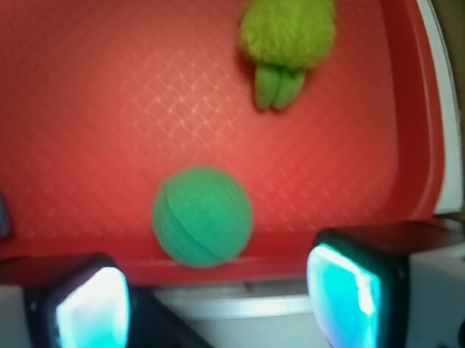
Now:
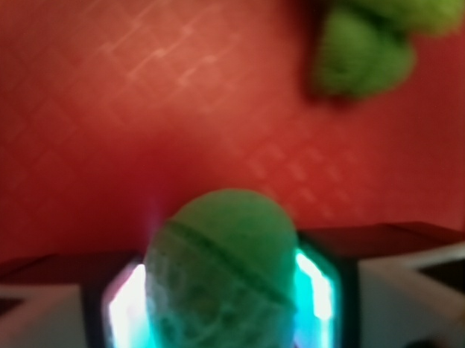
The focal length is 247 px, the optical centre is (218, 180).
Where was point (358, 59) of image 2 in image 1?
[271, 87]
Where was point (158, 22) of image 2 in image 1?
[178, 85]
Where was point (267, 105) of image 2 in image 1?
[236, 117]
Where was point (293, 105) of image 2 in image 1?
[250, 116]
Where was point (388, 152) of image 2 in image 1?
[311, 134]
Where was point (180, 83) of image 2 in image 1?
[191, 112]
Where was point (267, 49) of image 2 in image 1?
[232, 90]
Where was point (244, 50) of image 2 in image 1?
[221, 92]
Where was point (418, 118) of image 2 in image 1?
[327, 113]
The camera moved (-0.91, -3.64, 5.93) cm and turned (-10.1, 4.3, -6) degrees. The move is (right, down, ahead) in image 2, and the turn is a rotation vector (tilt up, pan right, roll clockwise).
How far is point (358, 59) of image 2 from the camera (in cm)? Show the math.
In image 1: (271, 87)
Lens distortion: too large to triangulate
Depth by eye ≈ 5.5 cm
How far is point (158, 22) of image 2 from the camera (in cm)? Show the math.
In image 1: (178, 85)
Lens distortion: too large to triangulate
Depth by eye ≈ 6.2 cm
